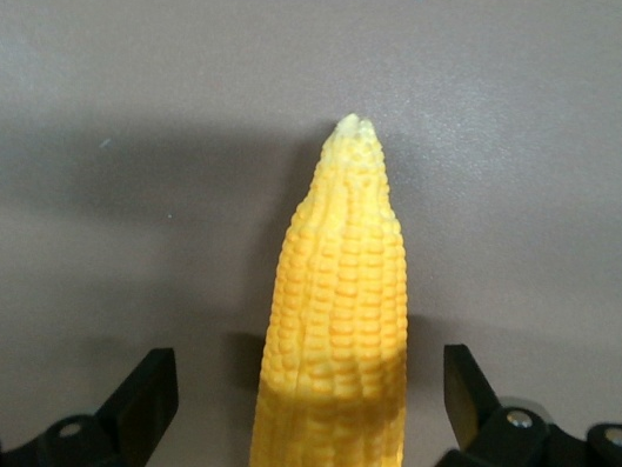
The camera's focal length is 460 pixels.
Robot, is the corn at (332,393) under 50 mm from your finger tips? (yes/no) Yes.
